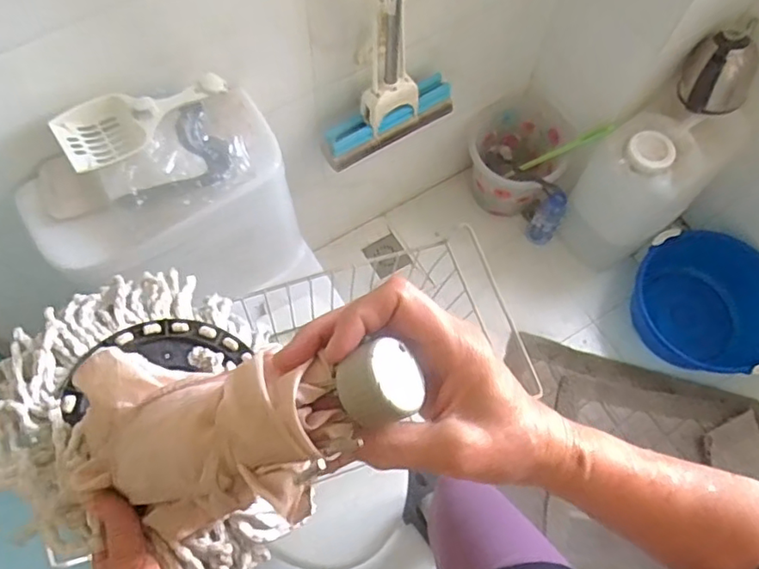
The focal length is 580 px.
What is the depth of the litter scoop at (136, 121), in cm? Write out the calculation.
Edges: (61, 148), (226, 82)
Actual span ≈ 23.9 cm
Span in the image = √((226 − 61)² + (148 − 82)²) = 178 px
Depth = focal length × actual span ÷ span in the image = 580 × 23.9 ÷ 178 = 77.9 cm
